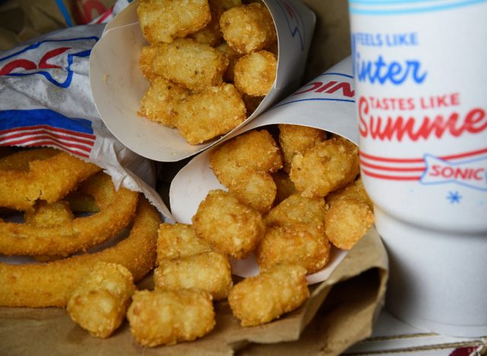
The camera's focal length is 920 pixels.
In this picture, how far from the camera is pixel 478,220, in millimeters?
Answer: 311 mm
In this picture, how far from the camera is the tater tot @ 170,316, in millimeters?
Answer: 332 mm
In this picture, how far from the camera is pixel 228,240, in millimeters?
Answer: 356 mm
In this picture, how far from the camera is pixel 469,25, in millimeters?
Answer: 289 mm
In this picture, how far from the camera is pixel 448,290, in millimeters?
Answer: 332 mm
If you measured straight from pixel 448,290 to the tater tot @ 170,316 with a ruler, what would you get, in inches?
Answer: 3.9 in
